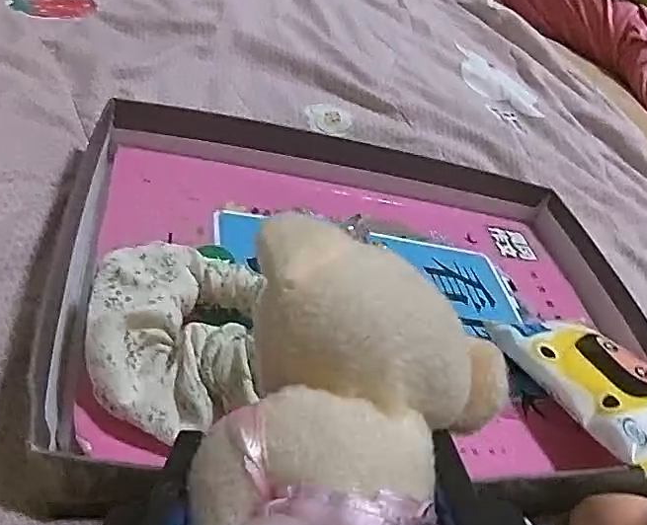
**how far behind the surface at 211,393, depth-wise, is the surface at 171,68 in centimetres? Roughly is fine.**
Around 20 cm deeper.

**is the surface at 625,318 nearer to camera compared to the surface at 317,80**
Yes.

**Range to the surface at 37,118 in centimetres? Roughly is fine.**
Its depth is about 31 cm.

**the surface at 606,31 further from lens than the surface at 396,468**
Yes.

